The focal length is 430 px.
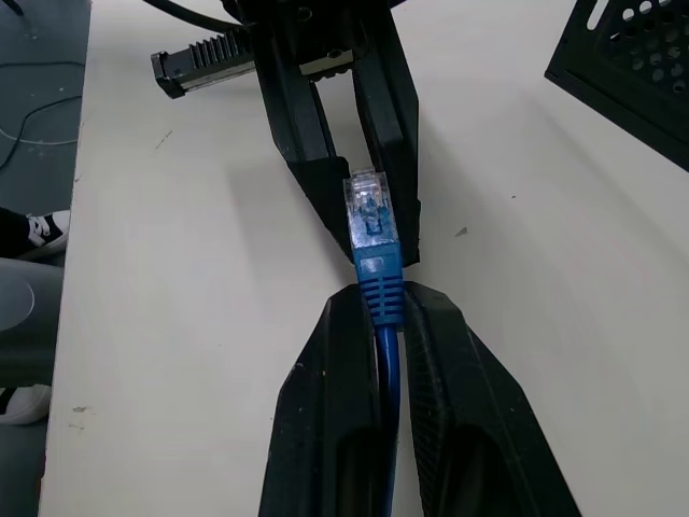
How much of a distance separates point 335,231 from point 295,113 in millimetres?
33

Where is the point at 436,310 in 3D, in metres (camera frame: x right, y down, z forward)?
(0.018, 0.010, 0.080)

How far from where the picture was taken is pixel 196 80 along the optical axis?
148mm

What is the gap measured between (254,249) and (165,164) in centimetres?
6.9

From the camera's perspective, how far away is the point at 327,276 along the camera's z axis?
174mm

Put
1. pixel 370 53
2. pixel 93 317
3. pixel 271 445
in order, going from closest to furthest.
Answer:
pixel 271 445, pixel 370 53, pixel 93 317

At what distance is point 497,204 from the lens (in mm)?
194

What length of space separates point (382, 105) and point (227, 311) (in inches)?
3.90

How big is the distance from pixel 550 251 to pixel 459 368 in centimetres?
13.5

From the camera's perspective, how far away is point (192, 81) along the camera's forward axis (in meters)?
0.149

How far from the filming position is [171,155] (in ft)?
0.684

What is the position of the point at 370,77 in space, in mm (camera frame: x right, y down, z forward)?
(9, -48, 113)

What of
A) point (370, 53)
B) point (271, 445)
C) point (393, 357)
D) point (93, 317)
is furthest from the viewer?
point (93, 317)

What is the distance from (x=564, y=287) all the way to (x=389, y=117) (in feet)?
0.363

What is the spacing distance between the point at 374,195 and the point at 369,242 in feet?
0.042

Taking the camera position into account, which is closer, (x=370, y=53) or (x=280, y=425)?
(x=280, y=425)

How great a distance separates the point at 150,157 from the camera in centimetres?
20.9

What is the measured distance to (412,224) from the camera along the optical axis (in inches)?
4.33

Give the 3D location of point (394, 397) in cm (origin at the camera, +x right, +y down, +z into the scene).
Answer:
(1.1, 2.7, 8.2)

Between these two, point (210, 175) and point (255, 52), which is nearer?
point (255, 52)

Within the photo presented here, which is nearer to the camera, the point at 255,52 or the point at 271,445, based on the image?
the point at 271,445

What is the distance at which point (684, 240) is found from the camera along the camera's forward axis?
0.183m

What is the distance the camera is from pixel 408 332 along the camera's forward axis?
0.084 metres
